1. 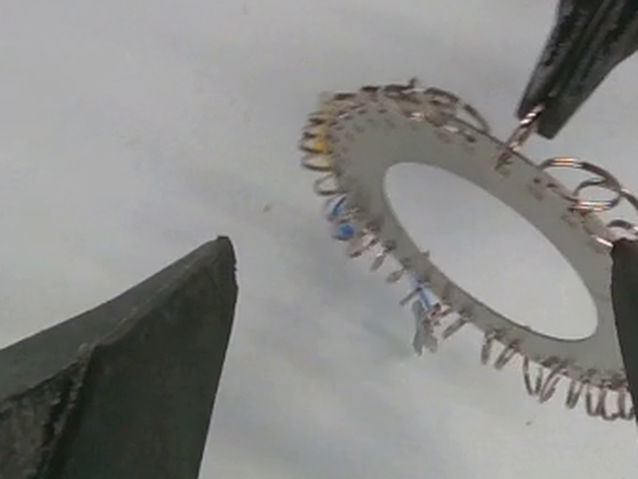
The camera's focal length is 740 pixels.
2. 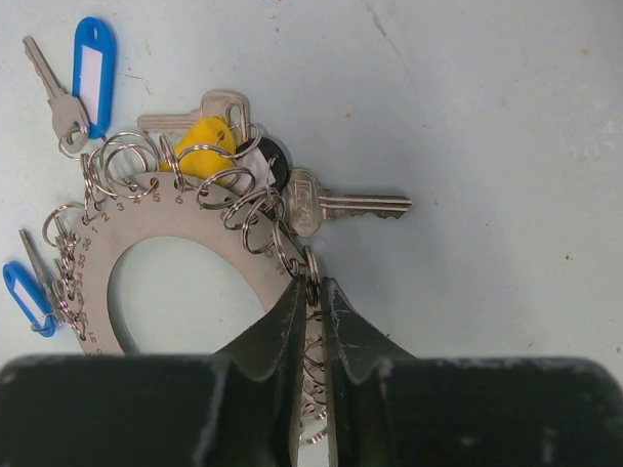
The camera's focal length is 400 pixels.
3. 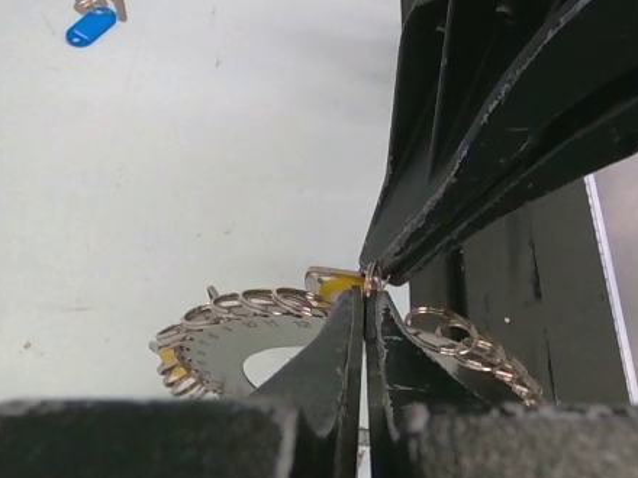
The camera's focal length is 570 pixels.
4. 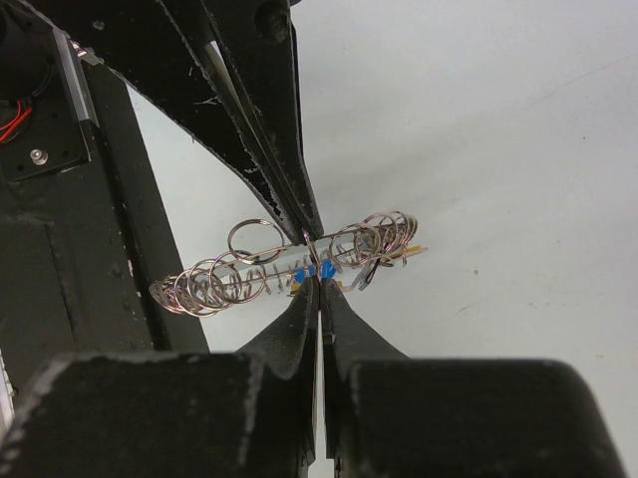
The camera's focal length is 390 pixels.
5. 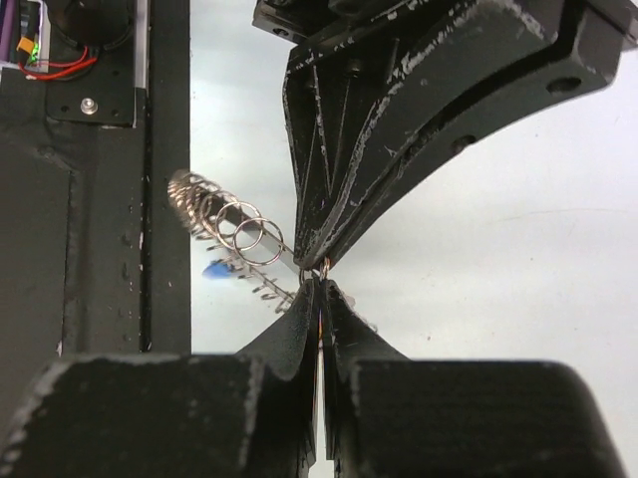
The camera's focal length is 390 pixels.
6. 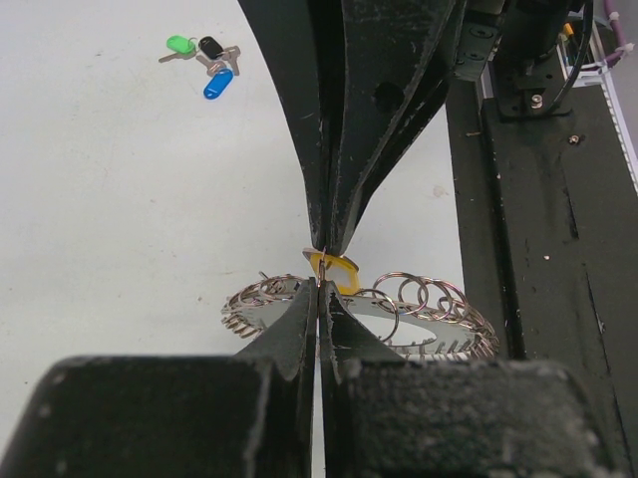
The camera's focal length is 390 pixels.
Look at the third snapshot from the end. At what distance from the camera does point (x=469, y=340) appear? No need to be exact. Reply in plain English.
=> It's 0.35 m away.
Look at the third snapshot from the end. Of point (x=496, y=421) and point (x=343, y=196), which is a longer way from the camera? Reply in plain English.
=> Point (x=343, y=196) sits farther back.
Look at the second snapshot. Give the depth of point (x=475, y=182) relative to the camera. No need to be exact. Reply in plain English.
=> About 0.13 m from the camera.
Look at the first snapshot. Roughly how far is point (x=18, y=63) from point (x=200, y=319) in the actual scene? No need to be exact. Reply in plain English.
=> Roughly 0.38 m in a straight line.
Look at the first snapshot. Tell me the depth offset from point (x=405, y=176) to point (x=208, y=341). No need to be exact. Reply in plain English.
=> About -0.28 m.
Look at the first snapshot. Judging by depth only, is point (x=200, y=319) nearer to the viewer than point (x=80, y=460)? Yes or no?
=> No.
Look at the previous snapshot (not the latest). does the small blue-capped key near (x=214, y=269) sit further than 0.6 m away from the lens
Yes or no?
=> No.
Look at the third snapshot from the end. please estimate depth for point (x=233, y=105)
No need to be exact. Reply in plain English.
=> 0.11 m.
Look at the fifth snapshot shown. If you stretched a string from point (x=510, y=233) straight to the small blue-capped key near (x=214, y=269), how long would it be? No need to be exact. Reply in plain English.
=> Just about 0.36 m.
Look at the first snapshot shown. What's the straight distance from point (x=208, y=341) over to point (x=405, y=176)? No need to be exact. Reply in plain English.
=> About 0.30 m.
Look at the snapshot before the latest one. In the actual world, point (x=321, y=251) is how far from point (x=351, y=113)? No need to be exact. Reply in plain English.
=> approx 0.05 m
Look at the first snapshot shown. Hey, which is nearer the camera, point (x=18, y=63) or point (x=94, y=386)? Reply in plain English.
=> Point (x=94, y=386), it seems.
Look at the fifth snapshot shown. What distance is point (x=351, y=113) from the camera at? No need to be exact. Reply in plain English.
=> Roughly 0.13 m.
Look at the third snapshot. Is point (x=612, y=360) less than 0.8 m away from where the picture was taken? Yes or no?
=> Yes.
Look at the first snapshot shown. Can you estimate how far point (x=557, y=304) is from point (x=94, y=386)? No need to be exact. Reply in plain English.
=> 0.34 m or so.
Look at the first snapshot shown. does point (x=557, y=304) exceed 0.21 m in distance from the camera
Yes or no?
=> Yes.
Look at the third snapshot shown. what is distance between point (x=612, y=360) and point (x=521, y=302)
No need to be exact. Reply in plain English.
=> ~0.08 m
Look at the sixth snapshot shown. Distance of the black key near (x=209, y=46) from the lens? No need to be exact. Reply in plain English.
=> About 0.51 m from the camera.
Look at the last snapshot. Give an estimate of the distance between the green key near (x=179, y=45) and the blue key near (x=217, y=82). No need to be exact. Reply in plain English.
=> That's roughly 0.10 m.
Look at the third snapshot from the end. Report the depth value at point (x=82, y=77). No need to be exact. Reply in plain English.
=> 0.39 m from the camera.
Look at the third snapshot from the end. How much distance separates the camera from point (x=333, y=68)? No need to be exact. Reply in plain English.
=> The depth is 0.40 m.
